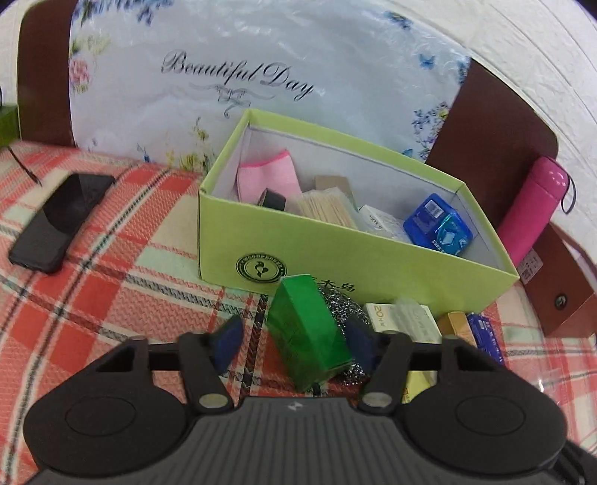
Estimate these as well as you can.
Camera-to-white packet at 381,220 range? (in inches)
10.7 inches

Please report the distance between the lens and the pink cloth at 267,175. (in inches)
11.4 inches

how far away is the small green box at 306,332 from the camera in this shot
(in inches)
5.8 inches

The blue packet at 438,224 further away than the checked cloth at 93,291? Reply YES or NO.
YES

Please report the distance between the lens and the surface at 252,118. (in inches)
10.5 inches

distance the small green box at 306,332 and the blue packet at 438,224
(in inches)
7.8 inches

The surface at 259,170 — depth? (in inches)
11.5 inches

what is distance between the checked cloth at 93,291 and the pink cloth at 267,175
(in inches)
8.1 inches

